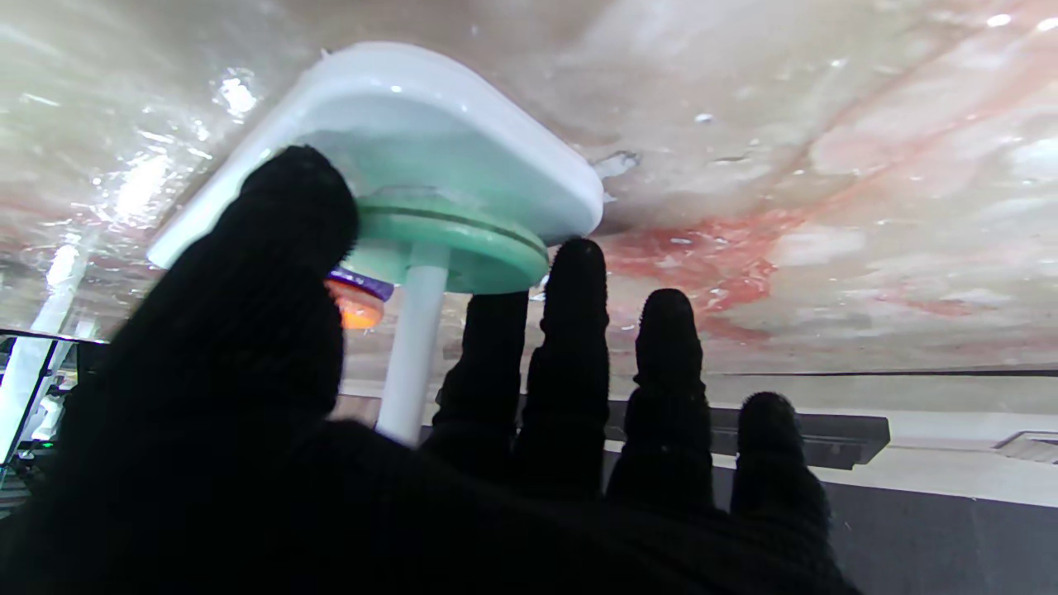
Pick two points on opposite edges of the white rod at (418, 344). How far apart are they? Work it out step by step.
Real span ≈ 1.1 cm
Edges: (394, 340), (434, 348)
Apparent span = √((434 − 394)² + (348 − 340)²) = 41 px
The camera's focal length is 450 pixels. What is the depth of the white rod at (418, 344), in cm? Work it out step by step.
Depth = focal length × real span ÷ apparent span = 450 × 1.1 ÷ 41 = 12.1 cm
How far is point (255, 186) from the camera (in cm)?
8.0
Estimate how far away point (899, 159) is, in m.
0.12
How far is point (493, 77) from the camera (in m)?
0.09
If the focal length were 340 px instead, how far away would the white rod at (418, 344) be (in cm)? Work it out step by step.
Depth = focal length × real span ÷ apparent span = 340 × 1.1 ÷ 41 = 9.1 cm
